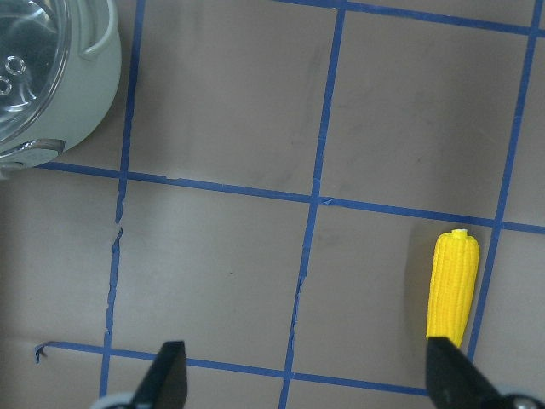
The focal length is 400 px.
(1) sideways + vertical offset from gripper axis to the lid at column 32, row 25
Solution: I'd say 27.1 cm left and 22.1 cm up.
(2) The corn at column 456, row 249 is how far from the camera?
Solution: 46.2 cm or so.
(3) Relative to the hand, does the corn at column 456, row 249 fall on the left or right?
Solution: Pretty sure it's right.
